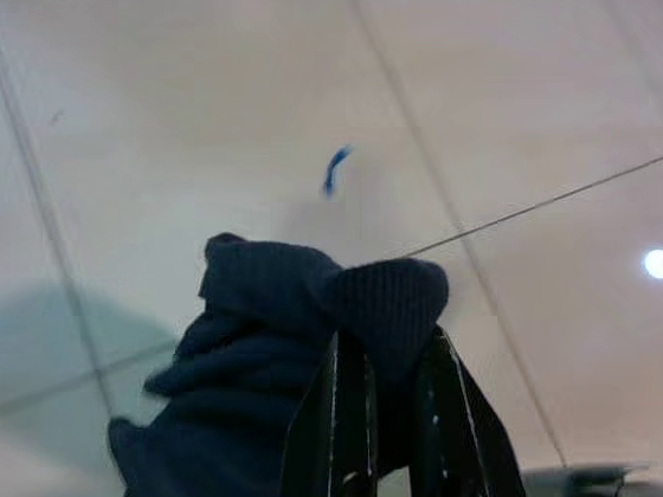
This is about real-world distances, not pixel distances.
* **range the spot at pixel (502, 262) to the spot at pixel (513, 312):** 9.3 cm
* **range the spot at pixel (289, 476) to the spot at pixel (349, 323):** 2.7 cm
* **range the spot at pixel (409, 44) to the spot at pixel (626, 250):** 56.5 cm
